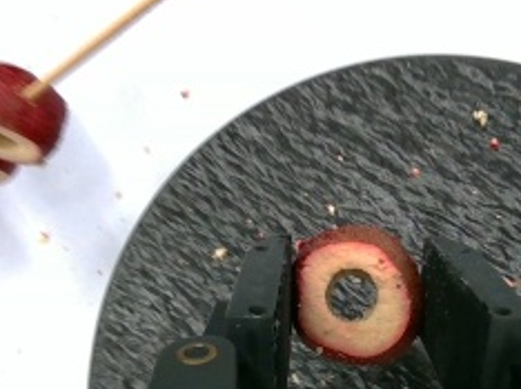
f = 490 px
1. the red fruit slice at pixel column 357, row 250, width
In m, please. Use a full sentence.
The physical width of the red fruit slice at pixel column 357, row 250 comes out to 0.022 m.
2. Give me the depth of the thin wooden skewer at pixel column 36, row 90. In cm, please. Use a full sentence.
Seen from the camera, the thin wooden skewer at pixel column 36, row 90 lies at a depth of 13.3 cm.
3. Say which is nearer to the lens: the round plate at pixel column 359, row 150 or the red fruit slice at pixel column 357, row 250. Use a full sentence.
Weighing the round plate at pixel column 359, row 150 against the red fruit slice at pixel column 357, row 250 for camera distance, the nearer is the red fruit slice.
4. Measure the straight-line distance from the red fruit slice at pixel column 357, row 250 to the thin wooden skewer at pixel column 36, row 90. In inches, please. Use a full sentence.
In the real scene, the red fruit slice at pixel column 357, row 250 and the thin wooden skewer at pixel column 36, row 90 are separated by 4.2 in, point to point.
